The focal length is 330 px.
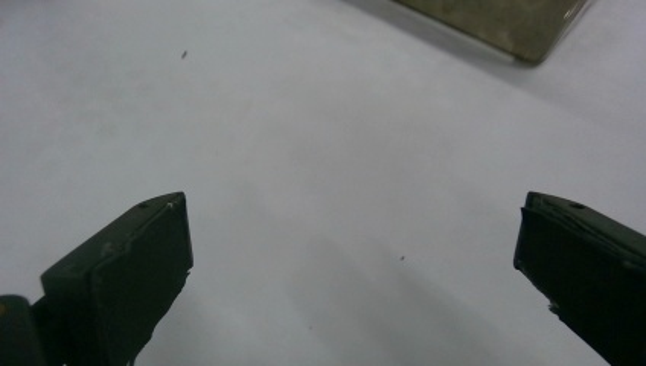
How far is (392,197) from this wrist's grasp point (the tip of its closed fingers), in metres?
0.046

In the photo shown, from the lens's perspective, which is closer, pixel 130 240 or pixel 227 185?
pixel 130 240

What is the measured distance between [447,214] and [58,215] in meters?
0.176

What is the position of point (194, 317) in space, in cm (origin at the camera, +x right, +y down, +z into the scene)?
(-4.9, 5.2, 12.7)

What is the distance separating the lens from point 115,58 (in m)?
0.205

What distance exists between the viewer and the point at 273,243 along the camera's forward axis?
0.142 m

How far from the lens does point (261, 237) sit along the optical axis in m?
0.143

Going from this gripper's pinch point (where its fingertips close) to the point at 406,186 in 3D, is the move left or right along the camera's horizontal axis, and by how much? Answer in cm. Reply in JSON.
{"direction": "right", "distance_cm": 3.0}

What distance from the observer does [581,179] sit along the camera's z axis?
156 mm

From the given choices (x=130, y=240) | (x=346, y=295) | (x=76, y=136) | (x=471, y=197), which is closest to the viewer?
(x=130, y=240)

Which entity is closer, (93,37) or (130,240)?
(130,240)

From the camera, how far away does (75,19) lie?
228 millimetres

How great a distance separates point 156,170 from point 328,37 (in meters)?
0.131

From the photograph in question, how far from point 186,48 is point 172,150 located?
8.1 cm

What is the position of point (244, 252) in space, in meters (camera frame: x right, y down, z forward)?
(-0.033, 0.030, 0.140)

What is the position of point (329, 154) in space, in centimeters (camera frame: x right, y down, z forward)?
(0.4, -1.4, 16.5)

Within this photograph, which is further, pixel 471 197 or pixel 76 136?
pixel 76 136

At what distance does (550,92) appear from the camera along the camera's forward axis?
0.605 feet

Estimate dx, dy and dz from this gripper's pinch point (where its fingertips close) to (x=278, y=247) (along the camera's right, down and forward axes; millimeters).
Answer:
(-28, 21, 29)

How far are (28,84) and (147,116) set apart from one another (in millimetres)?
83

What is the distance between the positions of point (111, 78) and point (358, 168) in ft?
0.517

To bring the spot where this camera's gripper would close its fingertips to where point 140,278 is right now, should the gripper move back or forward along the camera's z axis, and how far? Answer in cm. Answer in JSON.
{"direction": "back", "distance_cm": 4.6}

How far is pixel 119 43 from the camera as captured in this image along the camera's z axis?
21.3 centimetres

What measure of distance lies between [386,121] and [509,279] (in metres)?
0.093

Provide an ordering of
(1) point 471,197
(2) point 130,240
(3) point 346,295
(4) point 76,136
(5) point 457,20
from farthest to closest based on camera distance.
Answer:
(5) point 457,20 > (4) point 76,136 > (1) point 471,197 > (3) point 346,295 > (2) point 130,240

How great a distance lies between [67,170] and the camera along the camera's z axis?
163mm

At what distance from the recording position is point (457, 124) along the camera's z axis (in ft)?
0.570
